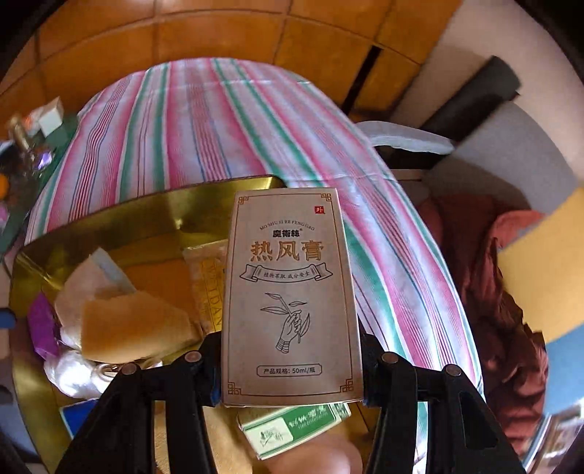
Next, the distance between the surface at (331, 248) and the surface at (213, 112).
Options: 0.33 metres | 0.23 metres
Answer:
0.33 metres
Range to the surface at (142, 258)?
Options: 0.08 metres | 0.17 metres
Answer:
0.17 metres
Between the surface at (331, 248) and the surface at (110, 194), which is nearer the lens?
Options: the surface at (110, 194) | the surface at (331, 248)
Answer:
the surface at (331, 248)
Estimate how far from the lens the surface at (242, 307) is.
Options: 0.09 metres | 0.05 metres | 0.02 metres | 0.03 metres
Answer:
0.09 metres
